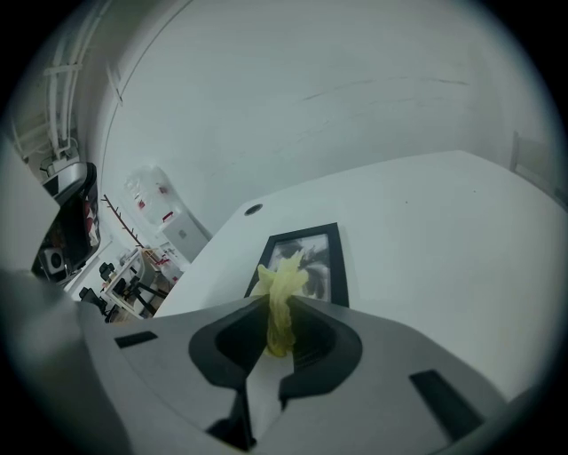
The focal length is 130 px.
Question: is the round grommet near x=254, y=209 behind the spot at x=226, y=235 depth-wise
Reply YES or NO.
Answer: YES

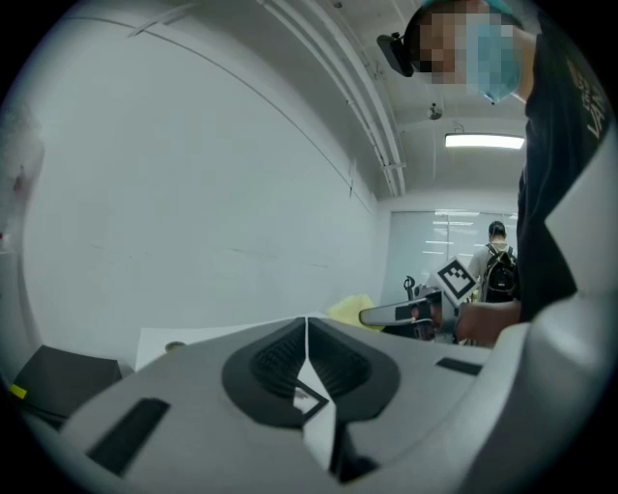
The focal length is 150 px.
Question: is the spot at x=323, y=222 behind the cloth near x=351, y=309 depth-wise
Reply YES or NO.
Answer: YES

